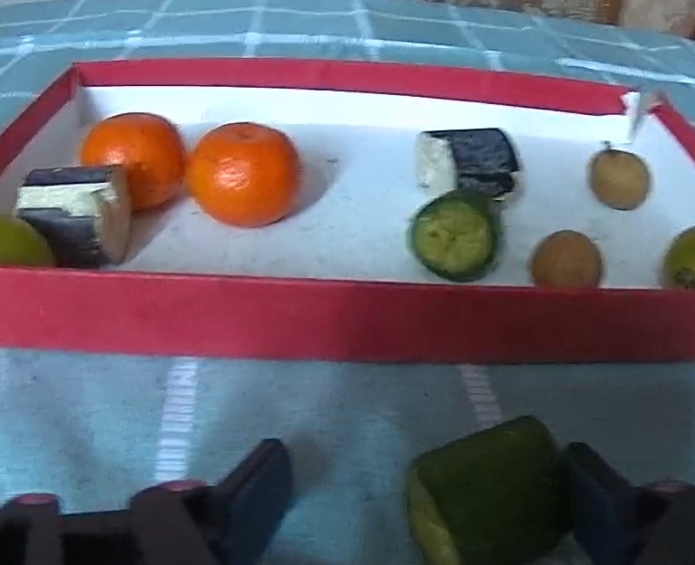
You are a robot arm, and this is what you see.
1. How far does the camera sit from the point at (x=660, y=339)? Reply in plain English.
0.200 metres, roughly.
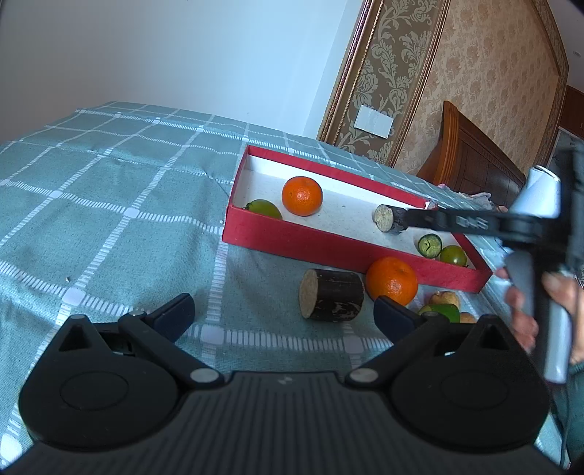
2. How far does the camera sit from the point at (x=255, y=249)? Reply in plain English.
0.220 metres, roughly.
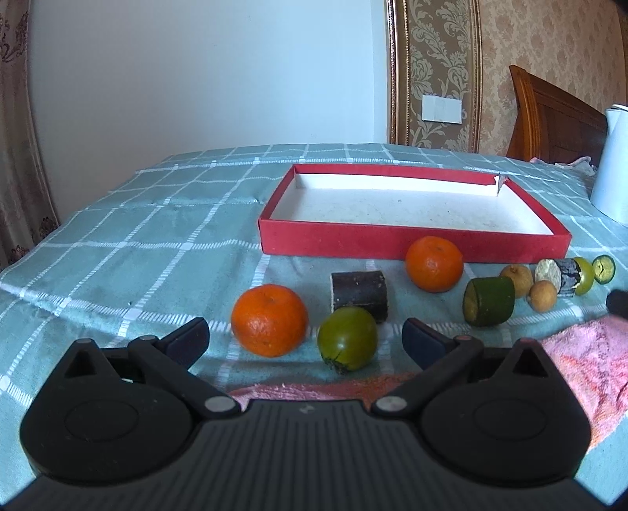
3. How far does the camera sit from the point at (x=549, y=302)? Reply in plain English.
0.161 metres, roughly.
